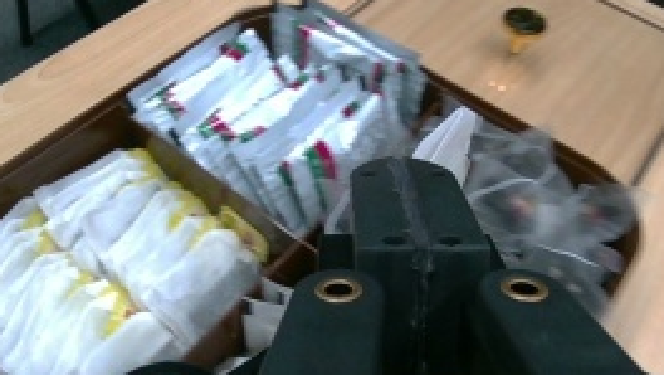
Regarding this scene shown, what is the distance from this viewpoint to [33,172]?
279mm

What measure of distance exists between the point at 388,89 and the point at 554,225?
0.112m

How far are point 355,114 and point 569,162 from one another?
11.3cm

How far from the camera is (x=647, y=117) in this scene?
38.6 cm

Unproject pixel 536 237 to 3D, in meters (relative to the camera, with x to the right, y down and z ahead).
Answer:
(0.095, 0.023, 0.246)

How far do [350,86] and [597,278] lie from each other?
0.157 meters

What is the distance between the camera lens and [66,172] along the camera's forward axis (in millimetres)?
291

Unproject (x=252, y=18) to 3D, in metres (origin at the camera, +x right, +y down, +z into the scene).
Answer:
(-0.048, -0.102, 0.342)

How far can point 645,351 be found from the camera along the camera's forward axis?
0.278 meters

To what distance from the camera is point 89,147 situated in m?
0.297

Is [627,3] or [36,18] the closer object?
[627,3]

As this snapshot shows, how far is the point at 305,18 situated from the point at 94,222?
15.9 centimetres

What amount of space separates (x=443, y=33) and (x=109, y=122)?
0.262 m

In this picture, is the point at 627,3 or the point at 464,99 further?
the point at 627,3

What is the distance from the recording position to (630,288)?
0.301 m

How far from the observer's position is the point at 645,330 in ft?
0.934

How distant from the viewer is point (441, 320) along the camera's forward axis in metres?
0.089

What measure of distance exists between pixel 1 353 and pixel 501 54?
0.373m

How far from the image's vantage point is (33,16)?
1538 millimetres

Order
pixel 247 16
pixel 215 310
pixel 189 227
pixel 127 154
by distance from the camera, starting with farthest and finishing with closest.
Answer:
pixel 247 16 > pixel 127 154 > pixel 189 227 > pixel 215 310

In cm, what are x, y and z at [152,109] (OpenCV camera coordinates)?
(-9.4, -4.1, 29.6)

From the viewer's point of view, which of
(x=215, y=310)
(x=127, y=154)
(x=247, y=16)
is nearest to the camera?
(x=215, y=310)

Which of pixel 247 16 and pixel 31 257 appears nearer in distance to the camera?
pixel 31 257
